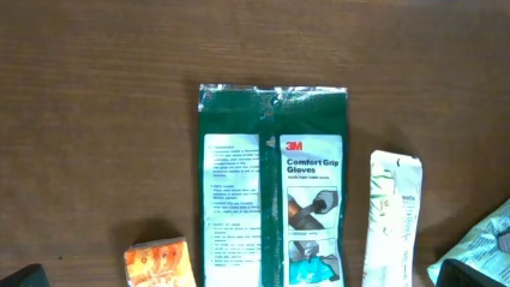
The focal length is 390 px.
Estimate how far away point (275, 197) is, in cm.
35.3
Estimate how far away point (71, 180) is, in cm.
35.1
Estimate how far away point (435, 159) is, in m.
0.389
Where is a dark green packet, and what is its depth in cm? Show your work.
Position in the image: (273, 129)
Edges: (202, 223), (343, 222)
Apparent span = sqrt((343 - 202)^2 + (223 - 222)^2) = 141 px
True span ≈ 12.9 cm
Depth = focal length * true span / apparent span = 390 * 12.9 / 141 = 35.7 cm
